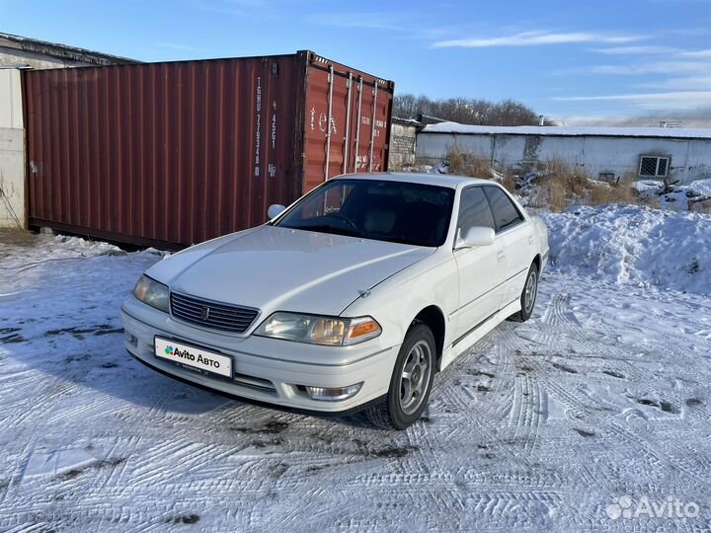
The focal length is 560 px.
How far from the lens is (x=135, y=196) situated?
349 inches

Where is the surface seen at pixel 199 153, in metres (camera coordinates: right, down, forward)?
(-2.25, -1.64, 8.18)

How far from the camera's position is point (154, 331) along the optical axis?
10.6ft

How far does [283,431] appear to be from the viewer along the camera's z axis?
10.8 feet

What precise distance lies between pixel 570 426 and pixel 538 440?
1.09 ft

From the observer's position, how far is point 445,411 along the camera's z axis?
3668 mm

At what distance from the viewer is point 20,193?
33.7 feet

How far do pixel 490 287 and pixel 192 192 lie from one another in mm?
5418

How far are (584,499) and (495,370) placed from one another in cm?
171

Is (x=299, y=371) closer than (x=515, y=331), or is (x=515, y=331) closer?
(x=299, y=371)

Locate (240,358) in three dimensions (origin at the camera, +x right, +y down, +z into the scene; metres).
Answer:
(-0.59, 0.47, 2.90)

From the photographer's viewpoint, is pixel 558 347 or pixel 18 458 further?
pixel 558 347

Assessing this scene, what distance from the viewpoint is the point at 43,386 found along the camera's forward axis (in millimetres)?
3732

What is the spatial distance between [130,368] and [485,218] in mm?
2933

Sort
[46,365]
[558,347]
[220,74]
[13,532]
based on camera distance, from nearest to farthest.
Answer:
[13,532], [46,365], [558,347], [220,74]

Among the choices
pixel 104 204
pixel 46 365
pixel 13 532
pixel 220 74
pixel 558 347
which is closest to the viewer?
pixel 13 532

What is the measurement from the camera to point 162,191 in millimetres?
8609

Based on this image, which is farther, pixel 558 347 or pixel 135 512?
pixel 558 347

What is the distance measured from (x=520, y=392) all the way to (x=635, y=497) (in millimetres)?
1280

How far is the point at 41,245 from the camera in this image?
30.3ft

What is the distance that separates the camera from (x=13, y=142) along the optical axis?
1007 centimetres

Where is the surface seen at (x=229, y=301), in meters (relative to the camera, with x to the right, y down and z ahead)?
(-0.67, 0.19, 2.99)

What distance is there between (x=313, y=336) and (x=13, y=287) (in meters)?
4.89
